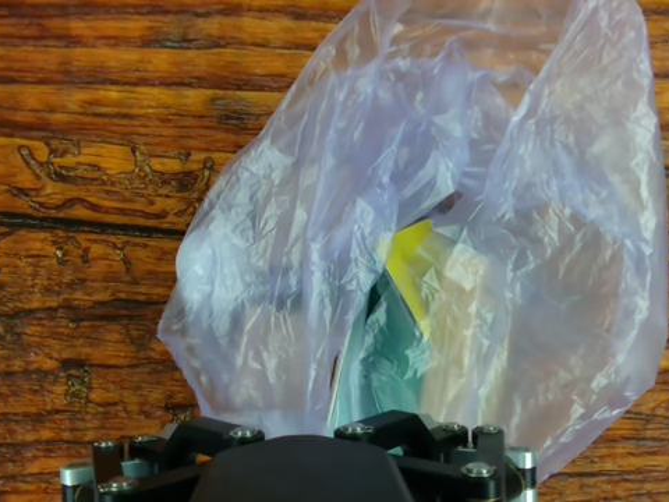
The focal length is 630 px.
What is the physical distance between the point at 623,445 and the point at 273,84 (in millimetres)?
354

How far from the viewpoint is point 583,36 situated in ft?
1.148

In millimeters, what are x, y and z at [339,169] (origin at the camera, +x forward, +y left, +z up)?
(342, -3, 44)

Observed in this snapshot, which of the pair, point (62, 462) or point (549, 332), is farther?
point (62, 462)

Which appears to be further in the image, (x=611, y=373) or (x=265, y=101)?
(x=265, y=101)

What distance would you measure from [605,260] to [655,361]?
0.196 ft

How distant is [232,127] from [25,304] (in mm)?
189

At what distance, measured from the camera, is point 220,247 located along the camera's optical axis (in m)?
0.367

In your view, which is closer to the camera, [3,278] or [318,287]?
[318,287]

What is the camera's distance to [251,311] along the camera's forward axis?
35.5cm

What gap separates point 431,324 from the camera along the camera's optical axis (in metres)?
0.335

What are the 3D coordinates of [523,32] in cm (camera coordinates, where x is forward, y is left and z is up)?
(39.3, -11.5, 13.3)

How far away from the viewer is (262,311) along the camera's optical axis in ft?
1.157

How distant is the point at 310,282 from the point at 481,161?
114mm

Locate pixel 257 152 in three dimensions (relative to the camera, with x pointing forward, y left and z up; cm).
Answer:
(36.3, 4.5, 5.7)

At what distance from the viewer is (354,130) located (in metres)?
0.353

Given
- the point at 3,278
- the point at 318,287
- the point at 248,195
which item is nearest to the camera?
the point at 318,287

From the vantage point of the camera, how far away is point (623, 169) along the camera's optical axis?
348 mm

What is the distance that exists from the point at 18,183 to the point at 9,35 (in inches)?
4.00

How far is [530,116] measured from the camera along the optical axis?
0.356 m

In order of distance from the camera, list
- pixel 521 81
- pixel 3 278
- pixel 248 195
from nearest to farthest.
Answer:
pixel 248 195, pixel 521 81, pixel 3 278

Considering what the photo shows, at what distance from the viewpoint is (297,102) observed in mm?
360

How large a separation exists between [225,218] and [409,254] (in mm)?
111
